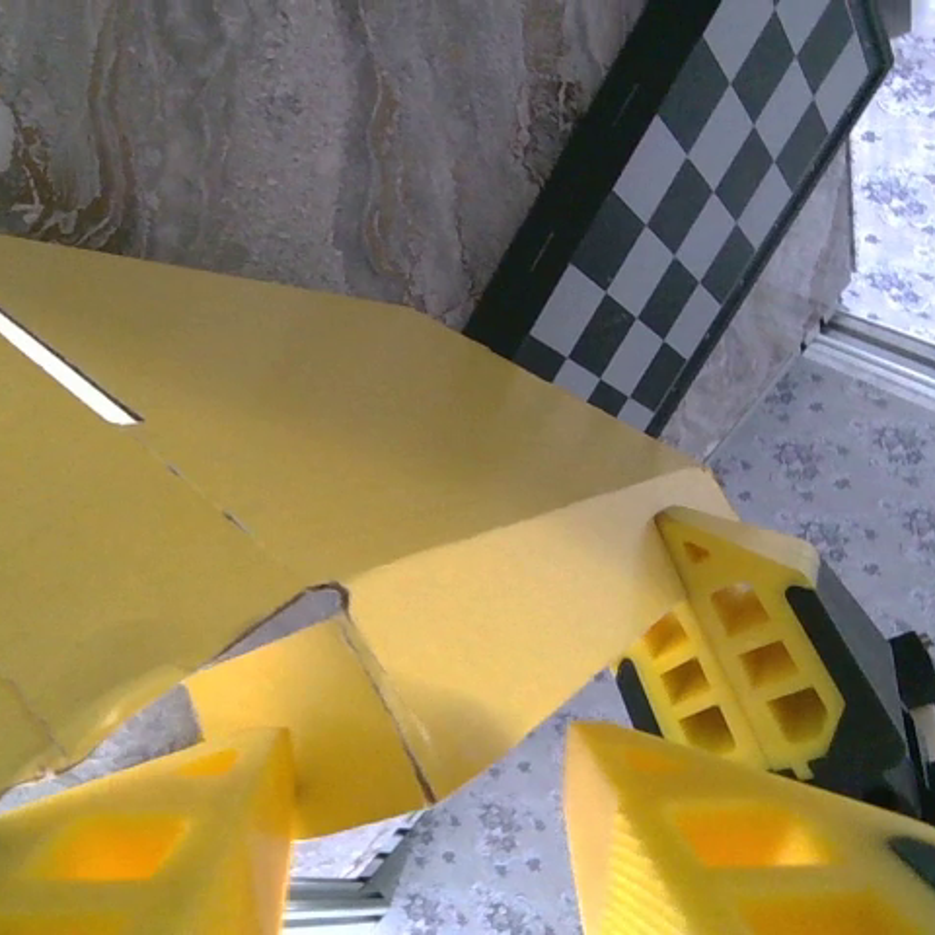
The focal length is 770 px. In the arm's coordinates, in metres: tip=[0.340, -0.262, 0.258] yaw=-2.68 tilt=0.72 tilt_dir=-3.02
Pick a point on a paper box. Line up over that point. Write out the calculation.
Paper box: at (67, 505)
Spot straight below the gripper: (389, 723)
Gap right in the picture ≈ -0.020 m
Gap up in the picture ≈ 0.020 m
Picture right, in the arm's axes = (cos(yaw), sin(yaw)) = (cos(-2.68), sin(-2.68)) = (-0.895, -0.445)
Picture up, in the arm's axes = (-sin(yaw), cos(yaw)) = (0.445, -0.895)
Move = gap right × picture right + gap up × picture up = -0.020 × (-0.895, -0.445) + 0.020 × (0.445, -0.895) = (0.027, -0.009) m
New position = tip + move = (0.340, -0.262) + (0.027, -0.009) = (0.367, -0.271) m
Length of the move = √(0.027² + (-0.009)²) = 0.028 m
Lined up before moving (within 0.02 m)? 0.028 ≥ 0.02, so no
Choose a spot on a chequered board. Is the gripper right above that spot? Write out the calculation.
Chequered board: at (711, 176)
Spot straight below the gripper: (389, 723)
Gap right in the picture ≈ 0.362 m
Gap up in the picture ≈ -0.047 m (measured parallel to the ground, though from here the point appears above the landing spot)
Picture right, in the arm's axes = (cos(yaw), sin(yaw)) = (cos(-2.68), sin(-2.68)) = (-0.895, -0.445)
Picture up, in the arm's axes = (-sin(yaw), cos(yaw)) = (0.445, -0.895)
Move = gap right × picture right + gap up × picture up = 0.362 × (-0.895, -0.445) + (-0.047) × (0.445, -0.895) = (-0.345, -0.119) m
New position = tip + move = (0.340, -0.262) + (-0.345, -0.119) = (-0.005, -0.381) m
Length of the move = √((-0.345)² + (-0.119)²) = 0.365 m
Lined up (within 0.02 m)? 0.365 ≥ 0.02, so no
